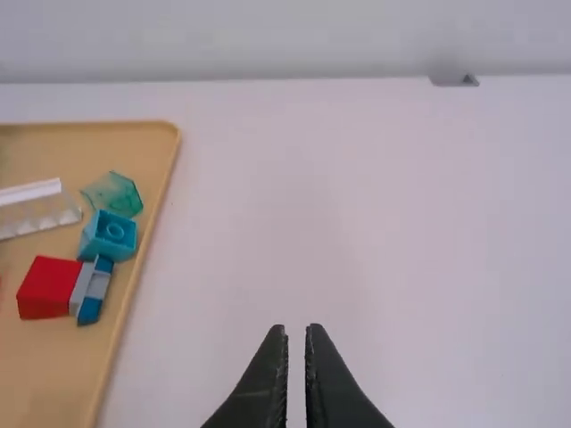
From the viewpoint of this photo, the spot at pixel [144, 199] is 12.6 inches away.
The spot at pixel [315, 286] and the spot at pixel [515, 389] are 5.5 inches apart.
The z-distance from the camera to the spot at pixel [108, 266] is 10.0 inches.
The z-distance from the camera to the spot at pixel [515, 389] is 8.3 inches.
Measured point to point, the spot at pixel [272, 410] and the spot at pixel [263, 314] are 7.5 inches apart.
